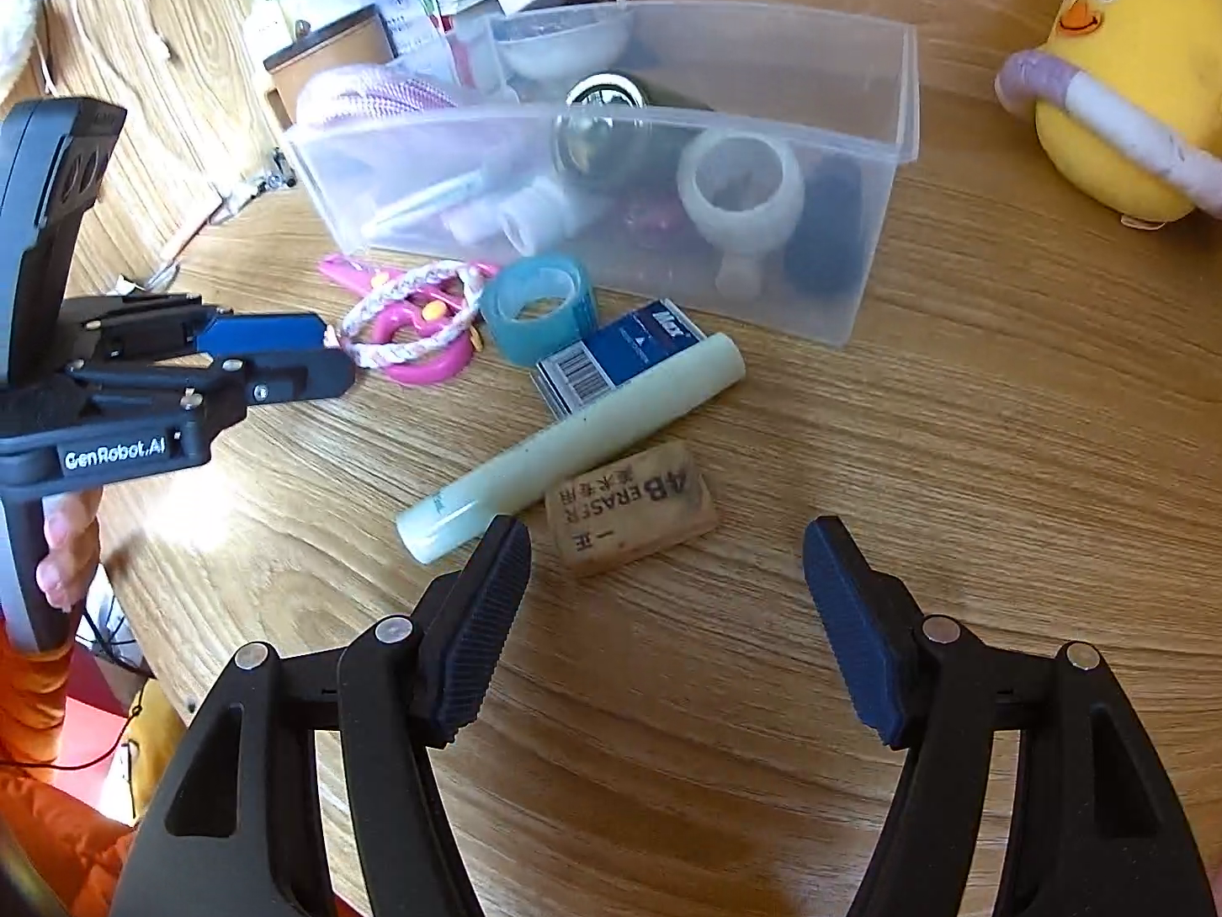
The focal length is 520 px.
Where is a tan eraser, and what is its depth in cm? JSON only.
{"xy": [632, 513], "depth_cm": 12.3}
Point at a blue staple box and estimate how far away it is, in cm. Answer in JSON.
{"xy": [623, 353], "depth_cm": 16.0}
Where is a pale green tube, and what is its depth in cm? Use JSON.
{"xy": [581, 437], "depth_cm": 13.3}
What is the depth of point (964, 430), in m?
0.14
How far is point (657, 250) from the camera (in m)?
0.16
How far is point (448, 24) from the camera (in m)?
0.28
